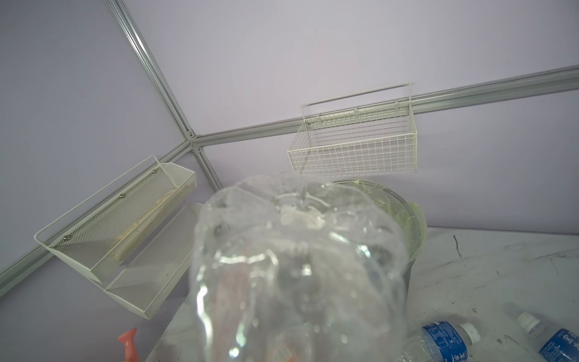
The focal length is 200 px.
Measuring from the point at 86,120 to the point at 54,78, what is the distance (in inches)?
3.94

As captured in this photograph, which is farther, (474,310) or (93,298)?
(93,298)

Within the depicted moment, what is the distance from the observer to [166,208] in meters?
0.572

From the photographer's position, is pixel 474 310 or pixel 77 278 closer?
pixel 474 310

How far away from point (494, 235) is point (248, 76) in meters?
0.811

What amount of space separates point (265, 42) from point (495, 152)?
0.618 m

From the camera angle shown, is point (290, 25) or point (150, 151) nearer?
point (290, 25)

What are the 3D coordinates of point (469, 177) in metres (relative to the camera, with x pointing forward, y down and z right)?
(0.543, 0.007, 0.488)

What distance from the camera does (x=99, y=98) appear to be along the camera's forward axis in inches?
22.31

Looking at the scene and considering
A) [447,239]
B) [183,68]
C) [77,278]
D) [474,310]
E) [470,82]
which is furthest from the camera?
[183,68]

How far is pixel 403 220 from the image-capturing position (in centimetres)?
38.3

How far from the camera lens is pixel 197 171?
2.777 feet

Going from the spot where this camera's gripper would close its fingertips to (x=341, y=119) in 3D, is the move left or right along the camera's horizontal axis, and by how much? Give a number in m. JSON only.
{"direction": "right", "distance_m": 0.149}

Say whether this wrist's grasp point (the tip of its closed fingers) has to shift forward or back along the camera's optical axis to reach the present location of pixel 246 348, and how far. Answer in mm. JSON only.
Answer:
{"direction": "back", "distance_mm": 35}

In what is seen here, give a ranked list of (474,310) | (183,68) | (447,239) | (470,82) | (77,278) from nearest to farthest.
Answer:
1. (470,82)
2. (474,310)
3. (77,278)
4. (447,239)
5. (183,68)

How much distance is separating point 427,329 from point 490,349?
124 mm

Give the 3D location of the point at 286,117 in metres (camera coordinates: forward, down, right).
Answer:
(0.620, -0.164, 0.000)

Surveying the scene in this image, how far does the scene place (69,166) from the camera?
1.664 ft

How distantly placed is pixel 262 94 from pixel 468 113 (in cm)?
51.7

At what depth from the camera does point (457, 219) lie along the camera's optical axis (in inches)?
24.45

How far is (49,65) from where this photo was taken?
1.585 ft

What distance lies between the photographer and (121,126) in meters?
0.612

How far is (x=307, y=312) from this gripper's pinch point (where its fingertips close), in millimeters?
16

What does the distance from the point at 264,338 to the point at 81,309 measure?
72.2cm

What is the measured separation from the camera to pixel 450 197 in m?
0.590

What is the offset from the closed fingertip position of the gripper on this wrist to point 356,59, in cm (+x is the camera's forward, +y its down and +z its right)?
(37.9, -30.2, 16.4)

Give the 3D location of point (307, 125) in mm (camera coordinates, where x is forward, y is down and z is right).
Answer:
(598, -135, 62)
